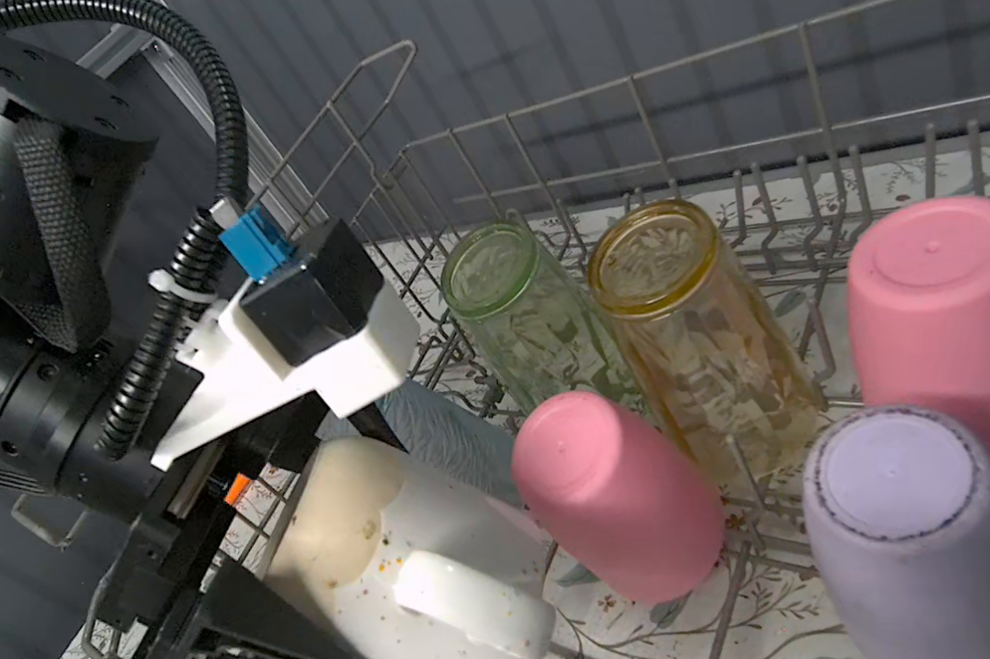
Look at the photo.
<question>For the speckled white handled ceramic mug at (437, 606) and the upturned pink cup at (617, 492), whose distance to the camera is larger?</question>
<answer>upturned pink cup</answer>
